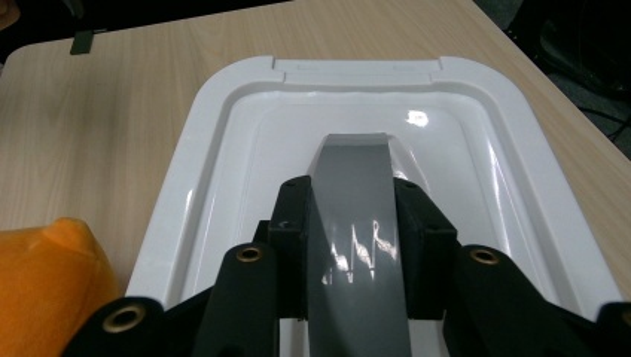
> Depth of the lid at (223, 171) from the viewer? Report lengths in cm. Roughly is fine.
14cm
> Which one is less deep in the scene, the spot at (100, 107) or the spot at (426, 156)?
the spot at (426, 156)
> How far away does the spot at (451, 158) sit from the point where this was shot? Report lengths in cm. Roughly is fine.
14cm
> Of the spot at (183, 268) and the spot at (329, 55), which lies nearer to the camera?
the spot at (183, 268)
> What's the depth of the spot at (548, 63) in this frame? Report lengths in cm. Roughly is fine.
135cm
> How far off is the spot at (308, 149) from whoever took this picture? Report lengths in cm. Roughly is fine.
14cm
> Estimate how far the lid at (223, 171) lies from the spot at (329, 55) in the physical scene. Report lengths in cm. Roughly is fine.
29cm
